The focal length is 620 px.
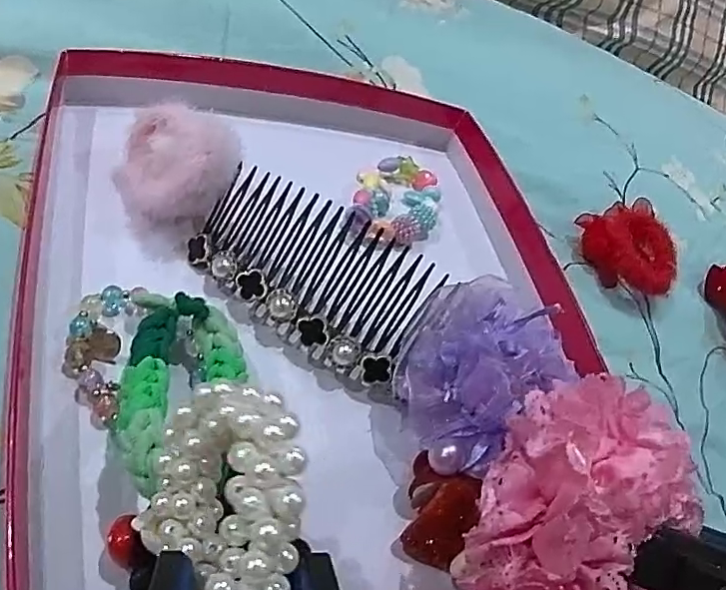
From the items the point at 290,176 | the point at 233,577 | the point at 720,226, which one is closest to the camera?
the point at 233,577

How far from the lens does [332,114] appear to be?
0.305 meters

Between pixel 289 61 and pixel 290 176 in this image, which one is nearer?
pixel 290 176

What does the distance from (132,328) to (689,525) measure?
187 millimetres

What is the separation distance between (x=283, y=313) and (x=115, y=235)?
0.071 meters

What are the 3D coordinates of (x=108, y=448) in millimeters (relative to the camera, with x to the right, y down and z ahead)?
(-73, 44, 163)

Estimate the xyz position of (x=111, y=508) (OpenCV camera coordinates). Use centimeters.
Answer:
(-6.9, 5.8, 15.2)

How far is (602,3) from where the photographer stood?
0.500 meters

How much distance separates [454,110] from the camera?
0.325 meters

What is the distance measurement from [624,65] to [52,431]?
0.539 metres

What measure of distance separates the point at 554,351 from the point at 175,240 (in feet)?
0.468

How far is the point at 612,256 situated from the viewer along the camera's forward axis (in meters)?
0.306

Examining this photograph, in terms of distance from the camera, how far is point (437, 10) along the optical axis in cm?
40.3

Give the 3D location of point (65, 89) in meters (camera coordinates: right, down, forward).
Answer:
(-0.129, -0.100, 0.248)

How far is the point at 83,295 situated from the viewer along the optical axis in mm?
193

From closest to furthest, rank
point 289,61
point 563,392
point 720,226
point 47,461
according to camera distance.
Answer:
1. point 47,461
2. point 563,392
3. point 289,61
4. point 720,226

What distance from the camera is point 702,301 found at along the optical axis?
13.10 inches

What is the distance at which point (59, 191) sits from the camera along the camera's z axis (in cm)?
21.8

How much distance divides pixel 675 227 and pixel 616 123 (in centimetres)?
9.6

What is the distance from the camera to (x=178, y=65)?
26.4 centimetres

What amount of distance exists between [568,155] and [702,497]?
0.217 metres

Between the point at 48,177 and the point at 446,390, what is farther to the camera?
the point at 48,177

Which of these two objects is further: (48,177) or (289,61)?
(289,61)
